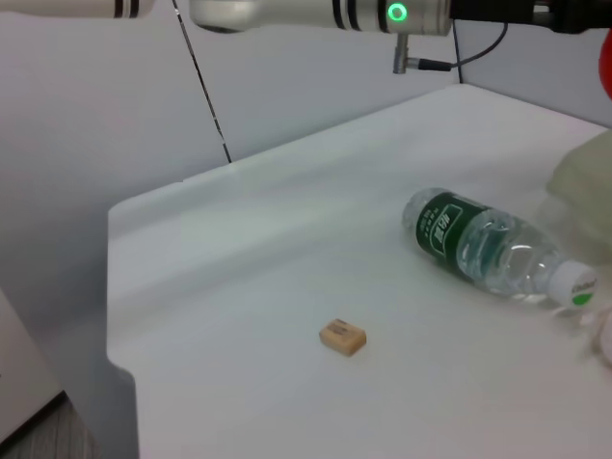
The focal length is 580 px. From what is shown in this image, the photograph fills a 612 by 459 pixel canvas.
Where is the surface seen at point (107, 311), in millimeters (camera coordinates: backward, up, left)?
(-609, -85, 205)

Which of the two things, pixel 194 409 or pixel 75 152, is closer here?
pixel 194 409

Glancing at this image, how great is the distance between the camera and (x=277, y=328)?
51.0 cm

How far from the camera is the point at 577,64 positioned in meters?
0.70

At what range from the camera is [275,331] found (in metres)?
0.51

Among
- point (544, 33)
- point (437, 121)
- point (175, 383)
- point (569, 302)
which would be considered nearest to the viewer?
point (569, 302)

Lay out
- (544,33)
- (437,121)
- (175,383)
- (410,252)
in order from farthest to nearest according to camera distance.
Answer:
(437,121), (544,33), (410,252), (175,383)

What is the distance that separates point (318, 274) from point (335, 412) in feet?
0.59

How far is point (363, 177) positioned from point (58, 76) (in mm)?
436

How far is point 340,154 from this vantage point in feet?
2.71

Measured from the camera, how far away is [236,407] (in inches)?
17.22

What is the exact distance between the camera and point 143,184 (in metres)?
0.90

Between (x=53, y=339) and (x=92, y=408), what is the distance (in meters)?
0.16

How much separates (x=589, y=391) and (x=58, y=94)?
29.01 inches

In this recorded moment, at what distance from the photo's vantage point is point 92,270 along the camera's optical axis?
92.9cm

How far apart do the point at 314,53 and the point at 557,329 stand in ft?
1.98

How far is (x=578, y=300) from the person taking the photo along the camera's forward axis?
40.5 cm

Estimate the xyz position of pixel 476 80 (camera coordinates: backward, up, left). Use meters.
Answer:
(-0.918, 0.234, -0.268)

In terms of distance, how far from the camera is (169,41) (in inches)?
32.84

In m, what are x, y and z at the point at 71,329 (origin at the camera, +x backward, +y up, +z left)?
(-0.962, -0.162, 0.381)

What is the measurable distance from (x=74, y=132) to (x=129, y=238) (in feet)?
0.65

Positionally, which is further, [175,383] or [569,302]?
[175,383]

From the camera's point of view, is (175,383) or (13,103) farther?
(13,103)
